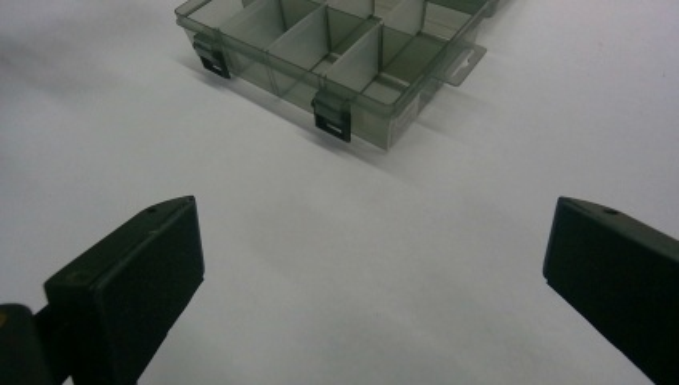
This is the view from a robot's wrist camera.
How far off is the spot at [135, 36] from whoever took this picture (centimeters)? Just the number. 32.1
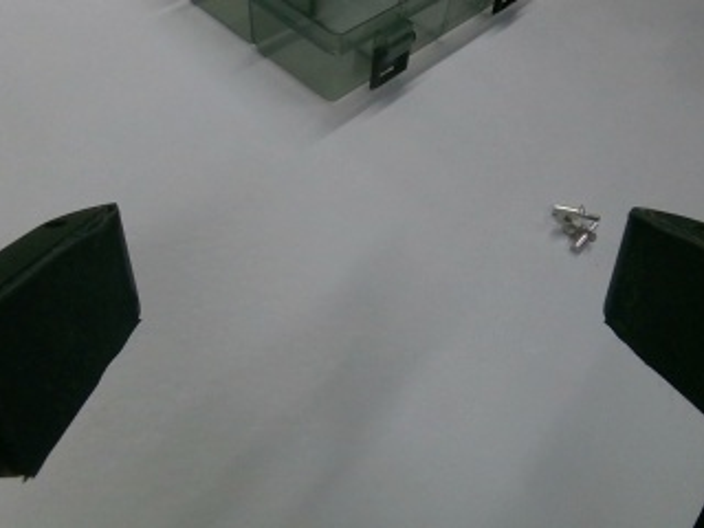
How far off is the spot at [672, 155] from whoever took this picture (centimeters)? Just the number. 26.2
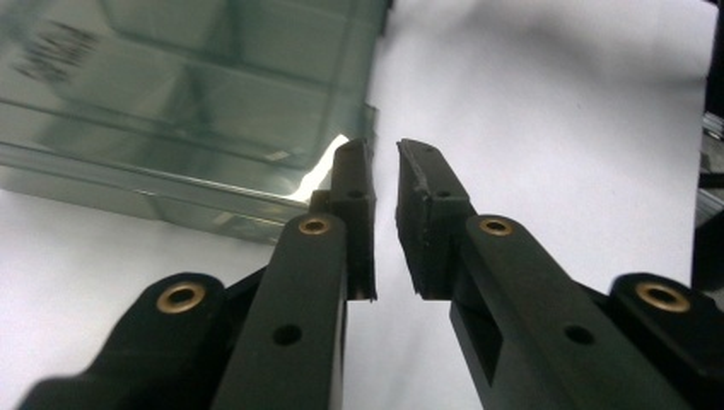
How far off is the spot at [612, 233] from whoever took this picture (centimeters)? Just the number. 18.6
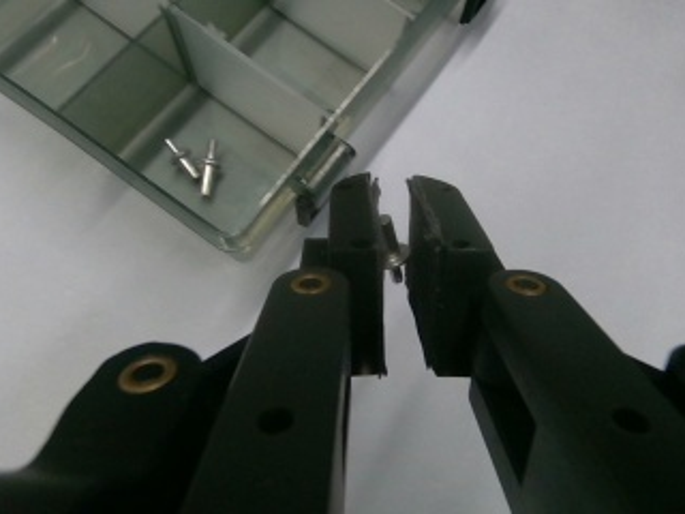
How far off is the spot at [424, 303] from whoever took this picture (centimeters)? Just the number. 9.4
